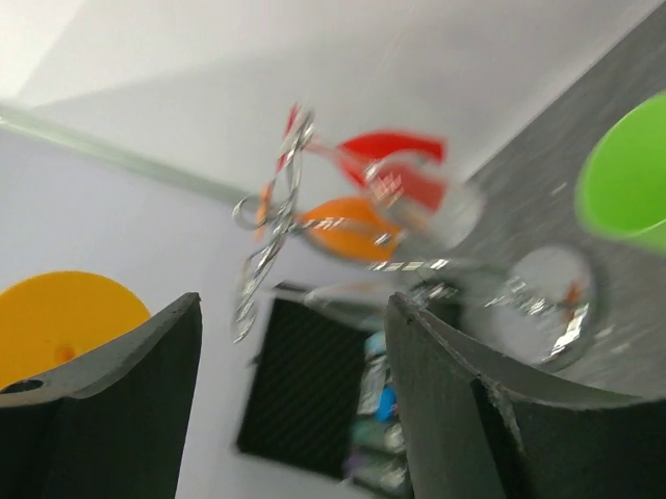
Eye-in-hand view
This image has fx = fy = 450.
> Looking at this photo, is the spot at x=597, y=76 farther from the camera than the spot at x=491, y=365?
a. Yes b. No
a
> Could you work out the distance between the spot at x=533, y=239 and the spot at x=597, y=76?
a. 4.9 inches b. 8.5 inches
b
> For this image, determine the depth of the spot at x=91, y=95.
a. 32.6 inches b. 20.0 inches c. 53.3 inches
a
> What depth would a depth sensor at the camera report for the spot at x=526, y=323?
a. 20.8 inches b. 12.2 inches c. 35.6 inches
a
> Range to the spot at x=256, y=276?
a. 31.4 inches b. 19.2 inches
b
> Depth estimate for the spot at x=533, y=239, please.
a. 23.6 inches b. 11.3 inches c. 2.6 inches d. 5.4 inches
a
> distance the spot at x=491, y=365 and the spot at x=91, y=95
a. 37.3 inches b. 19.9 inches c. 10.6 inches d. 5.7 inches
a
